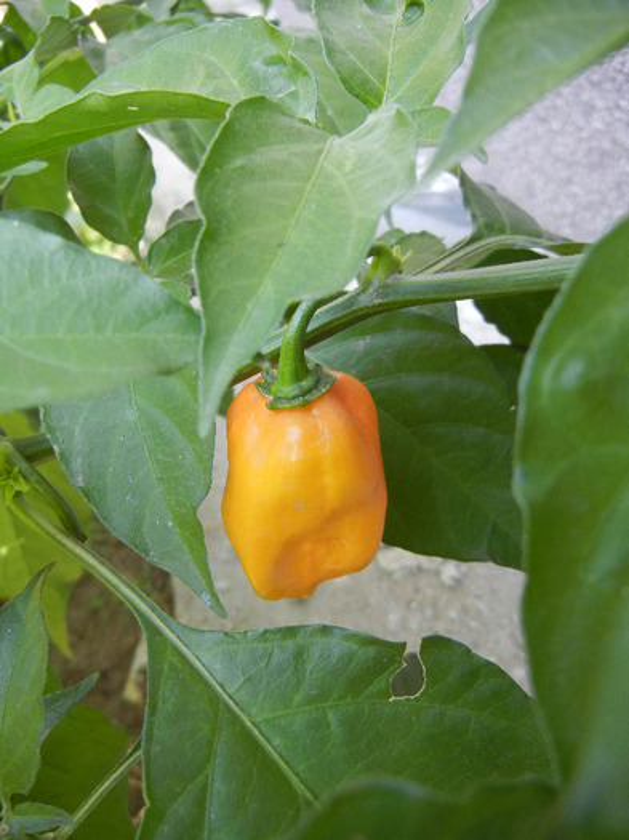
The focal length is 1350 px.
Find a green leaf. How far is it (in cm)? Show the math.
Position in the image: (316, 725)
Edge pixels: (146, 735), (533, 712)
Size in the image = √((533 - 146)² + (735 - 712)²) = 388 px
Actual size ≈ 8.4 cm
Depth = focal length · actual size / size in the image = 1350 · 8.4 / 388 = 29.2 cm
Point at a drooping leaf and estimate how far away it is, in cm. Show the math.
Position in the image: (285, 223)
Edge pixels: (202, 421), (388, 108)
Size in the image = √((388 - 202)² + (421 - 108)²) = 364 px
Actual size ≈ 6.1 cm
Depth = focal length · actual size / size in the image = 1350 · 6.1 / 364 = 22.6 cm
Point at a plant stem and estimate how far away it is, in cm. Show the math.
Position in the image: (424, 295)
Edge pixels: (239, 368), (578, 256)
Size in the image = √((578 - 239)² + (368 - 256)²) = 357 px
Actual size ≈ 7.3 cm
Depth = focal length · actual size / size in the image = 1350 · 7.3 / 357 = 27.6 cm
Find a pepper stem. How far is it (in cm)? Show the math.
Position in the image: (295, 367)
Edge pixels: (288, 407), (306, 301)
Size in the image = √((306 - 288)² + (407 - 301)²) = 108 px
Actual size ≈ 2.3 cm
Depth = focal length · actual size / size in the image = 1350 · 2.3 / 108 = 28.7 cm
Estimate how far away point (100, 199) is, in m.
0.333
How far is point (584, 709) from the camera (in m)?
0.191
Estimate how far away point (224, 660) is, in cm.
31.3
